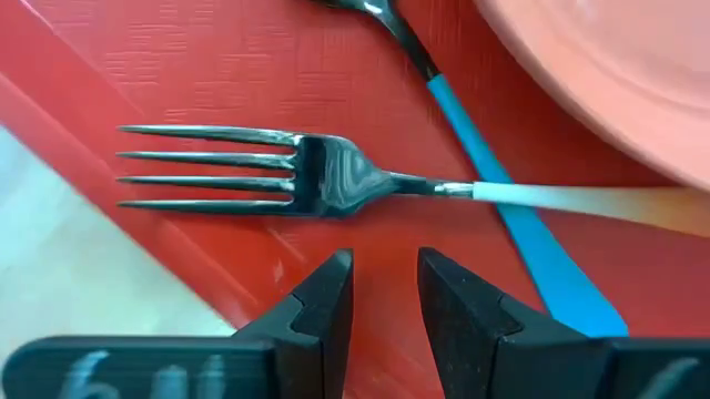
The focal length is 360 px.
distance point [402, 242] and the spoon near [487, 166]
(Unit: mm) Taking depth into account, point [402, 242] and the spoon near [487, 166] are 37 millimeters apart.
The plate near [621, 67] is how far from the camera (mm)? The plate near [621, 67] is at a depth of 114 millimeters.
What's the distance from my viewpoint to the spoon near [487, 166] (mm)? Along the camera's viewing axis, the spoon near [487, 166] is 118 millimeters out.
